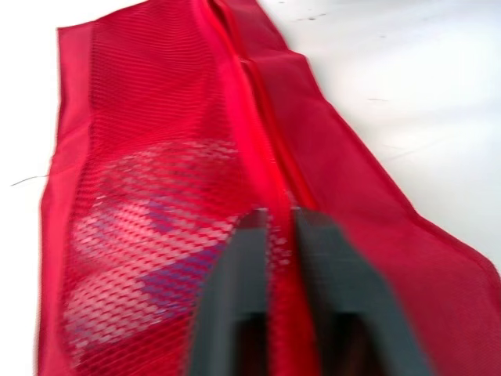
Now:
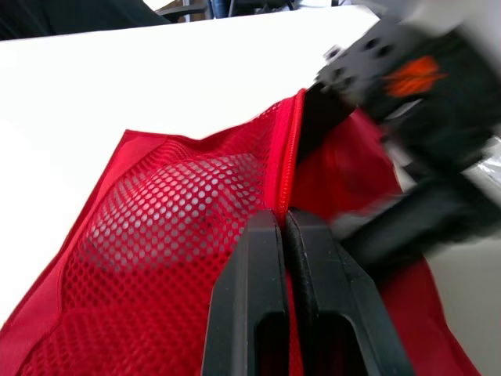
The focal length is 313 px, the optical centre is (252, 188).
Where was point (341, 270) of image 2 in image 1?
on the gripper
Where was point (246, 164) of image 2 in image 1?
moved
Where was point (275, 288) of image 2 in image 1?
on the gripper
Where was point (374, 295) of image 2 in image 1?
on the gripper
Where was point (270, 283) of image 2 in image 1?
on the gripper
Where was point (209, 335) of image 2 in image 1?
on the gripper
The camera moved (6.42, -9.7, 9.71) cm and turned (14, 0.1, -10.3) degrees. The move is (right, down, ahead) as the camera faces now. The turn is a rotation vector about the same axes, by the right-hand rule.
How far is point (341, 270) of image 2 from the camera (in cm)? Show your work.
In image 1: it moves with the camera, so can't triangulate
Depth ≈ 6.5 cm
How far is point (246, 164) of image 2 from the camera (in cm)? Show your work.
In image 1: it moved, so can't triangulate
Depth ≈ 13.7 cm
